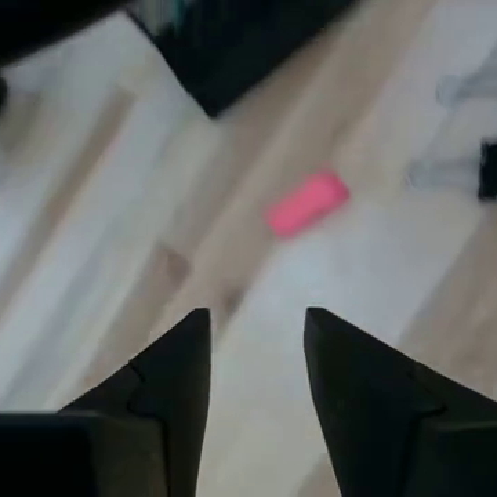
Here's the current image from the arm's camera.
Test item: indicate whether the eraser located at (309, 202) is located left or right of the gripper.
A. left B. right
B.
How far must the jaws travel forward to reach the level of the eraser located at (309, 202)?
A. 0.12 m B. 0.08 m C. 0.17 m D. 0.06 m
C.
